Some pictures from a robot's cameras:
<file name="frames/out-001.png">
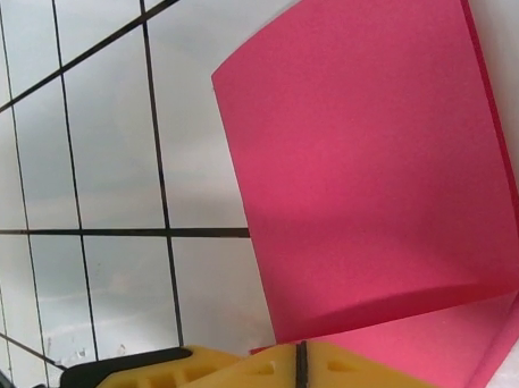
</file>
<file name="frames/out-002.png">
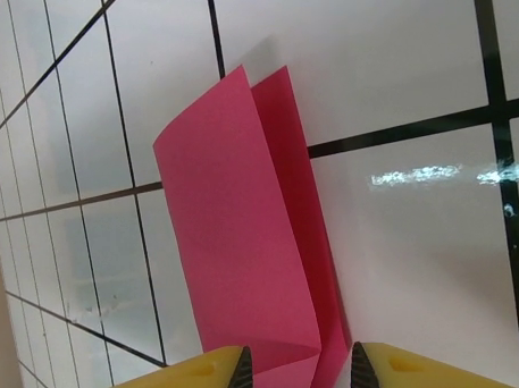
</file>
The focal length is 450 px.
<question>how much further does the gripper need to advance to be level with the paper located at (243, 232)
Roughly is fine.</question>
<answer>About 0.07 m along the axis.</answer>
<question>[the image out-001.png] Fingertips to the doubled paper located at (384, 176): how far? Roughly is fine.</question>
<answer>My estimate: 0.06 m.</answer>
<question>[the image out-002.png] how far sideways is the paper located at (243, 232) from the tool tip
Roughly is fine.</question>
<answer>It comes to 0.02 m left.</answer>
